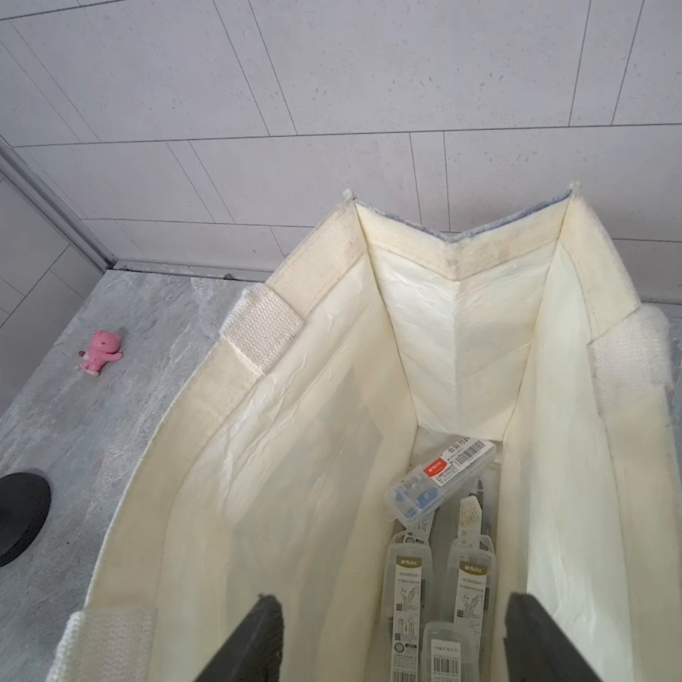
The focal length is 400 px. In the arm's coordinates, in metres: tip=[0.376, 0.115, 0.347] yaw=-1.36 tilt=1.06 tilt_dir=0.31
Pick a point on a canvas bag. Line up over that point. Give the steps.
Canvas bag: at (494, 334)
Where the gripper would land: (461, 654)
Gap right in the image ≈ 0.046 m
Gap up in the image ≈ 0.177 m
Image right, in the arm's axes = (cos(yaw), sin(yaw)) = (cos(-1.36), sin(-1.36)) = (0.209, -0.978)
Image up, in the arm's axes = (-sin(yaw), cos(yaw)) = (0.978, 0.209)
Move = gap right · image right + gap up · image up = 0.046 · (0.209, -0.978) + 0.177 · (0.978, 0.209) = (0.183, -0.008) m
Target = tip + move = (0.376, 0.115) + (0.183, -0.008) = (0.559, 0.107) m
Distance to move = √(0.183² + (-0.008)²) = 0.183 m
Lined up already (within 0.02 m)? 0.183 ≥ 0.02, so no
